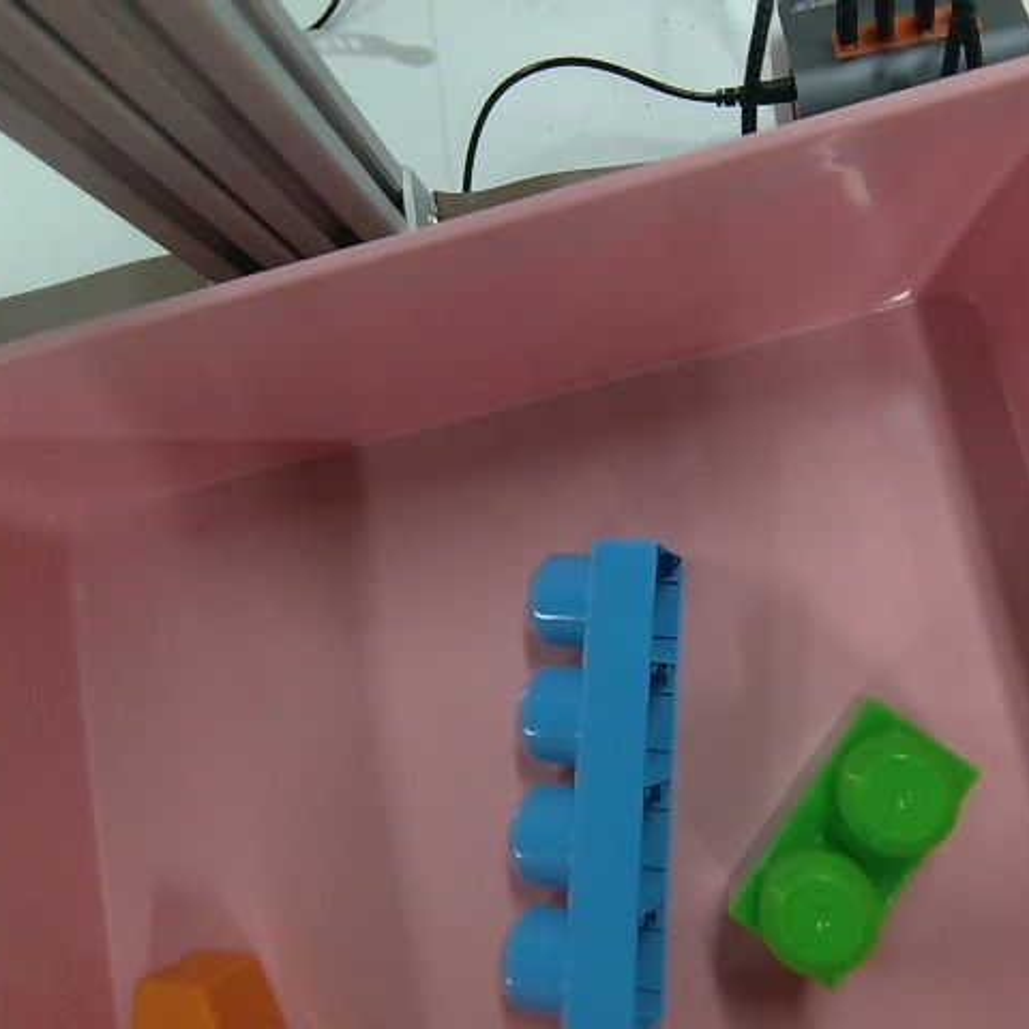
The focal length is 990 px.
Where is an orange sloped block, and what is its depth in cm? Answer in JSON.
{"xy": [213, 987], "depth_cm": 27.4}
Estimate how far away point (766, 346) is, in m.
0.304
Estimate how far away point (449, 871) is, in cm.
29.2
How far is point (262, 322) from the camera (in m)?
0.232
